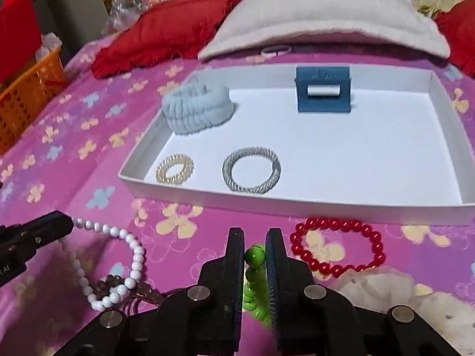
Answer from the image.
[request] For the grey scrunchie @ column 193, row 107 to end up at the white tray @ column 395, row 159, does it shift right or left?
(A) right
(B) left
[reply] (A)
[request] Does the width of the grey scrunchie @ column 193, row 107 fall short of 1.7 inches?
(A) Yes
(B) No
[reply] (B)
